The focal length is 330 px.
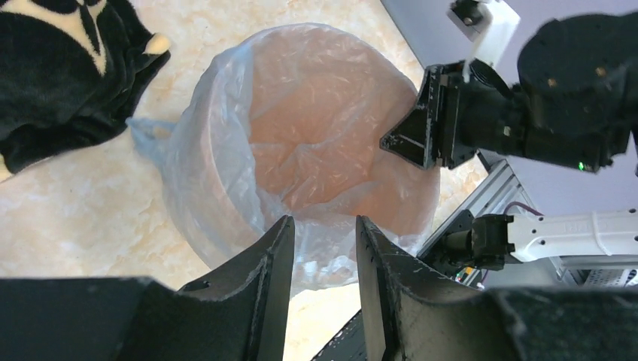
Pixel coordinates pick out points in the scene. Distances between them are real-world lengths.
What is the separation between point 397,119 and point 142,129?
1.131 feet

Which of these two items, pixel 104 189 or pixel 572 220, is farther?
pixel 572 220

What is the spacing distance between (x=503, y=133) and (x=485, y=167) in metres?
0.573

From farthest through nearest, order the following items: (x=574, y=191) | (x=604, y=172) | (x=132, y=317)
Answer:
(x=574, y=191)
(x=604, y=172)
(x=132, y=317)

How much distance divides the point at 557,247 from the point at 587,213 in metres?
0.060

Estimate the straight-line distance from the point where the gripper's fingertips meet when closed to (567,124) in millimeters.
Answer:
184

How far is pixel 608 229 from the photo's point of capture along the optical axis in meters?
0.416

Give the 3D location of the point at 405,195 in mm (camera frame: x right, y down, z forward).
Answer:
(80, 15, 319)

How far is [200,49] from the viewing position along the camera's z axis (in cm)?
51.6

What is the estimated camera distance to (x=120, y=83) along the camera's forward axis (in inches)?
16.20

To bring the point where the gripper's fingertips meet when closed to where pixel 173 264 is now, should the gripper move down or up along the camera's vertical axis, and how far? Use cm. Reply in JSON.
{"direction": "down", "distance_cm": 9.0}

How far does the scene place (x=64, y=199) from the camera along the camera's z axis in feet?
1.267

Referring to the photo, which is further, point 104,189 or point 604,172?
point 604,172

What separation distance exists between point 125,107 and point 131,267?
209mm

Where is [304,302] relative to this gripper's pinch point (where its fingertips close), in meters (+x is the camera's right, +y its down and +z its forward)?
(-0.030, 0.165, 0.339)

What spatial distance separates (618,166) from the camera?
2.086ft

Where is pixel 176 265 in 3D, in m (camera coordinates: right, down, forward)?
(-0.194, 0.111, 0.423)

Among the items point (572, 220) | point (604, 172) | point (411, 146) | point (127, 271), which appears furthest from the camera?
point (604, 172)

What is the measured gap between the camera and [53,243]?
0.371 metres

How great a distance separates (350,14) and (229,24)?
0.902 feet

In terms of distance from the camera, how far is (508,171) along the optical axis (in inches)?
31.53

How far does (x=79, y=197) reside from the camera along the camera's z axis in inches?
15.51

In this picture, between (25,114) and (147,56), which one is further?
(147,56)

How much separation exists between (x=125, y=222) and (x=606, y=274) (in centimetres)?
100.0

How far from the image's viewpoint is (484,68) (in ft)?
0.942

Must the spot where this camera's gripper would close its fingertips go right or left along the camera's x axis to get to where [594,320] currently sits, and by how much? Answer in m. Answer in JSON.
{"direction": "right", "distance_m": 0.026}

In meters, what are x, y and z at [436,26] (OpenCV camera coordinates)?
(0.258, -0.354, 0.742)
